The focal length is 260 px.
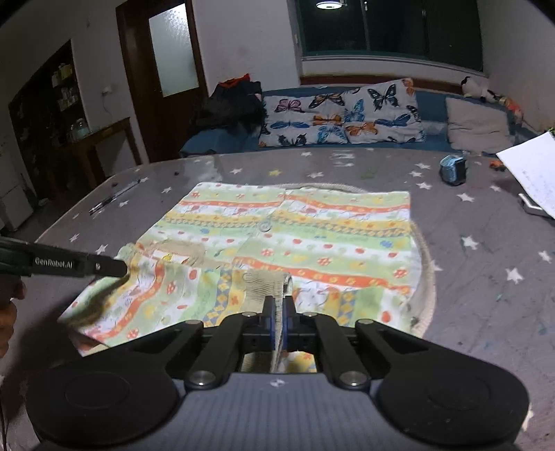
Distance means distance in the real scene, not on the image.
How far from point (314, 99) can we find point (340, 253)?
1.736m

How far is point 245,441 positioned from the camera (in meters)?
0.036

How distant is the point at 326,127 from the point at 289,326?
5.769 ft

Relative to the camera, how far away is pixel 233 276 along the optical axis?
0.205 meters

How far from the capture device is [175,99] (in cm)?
215.7

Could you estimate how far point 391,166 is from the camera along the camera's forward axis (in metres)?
0.427

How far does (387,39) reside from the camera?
186.2cm

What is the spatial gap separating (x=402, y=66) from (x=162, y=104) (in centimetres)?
239.7

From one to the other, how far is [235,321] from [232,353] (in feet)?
0.072

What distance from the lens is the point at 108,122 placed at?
221.2 centimetres

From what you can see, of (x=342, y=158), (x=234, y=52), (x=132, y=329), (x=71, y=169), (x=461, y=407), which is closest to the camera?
(x=461, y=407)

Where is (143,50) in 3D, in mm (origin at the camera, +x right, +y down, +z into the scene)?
(-1385, -1958, 1851)

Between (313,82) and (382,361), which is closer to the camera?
(382,361)

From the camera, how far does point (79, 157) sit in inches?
65.57

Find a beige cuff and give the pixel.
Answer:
[265, 287]

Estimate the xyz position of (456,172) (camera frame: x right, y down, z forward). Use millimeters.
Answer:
(290, -110, 336)

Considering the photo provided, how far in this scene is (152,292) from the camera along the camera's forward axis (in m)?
0.221

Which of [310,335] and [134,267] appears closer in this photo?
[310,335]
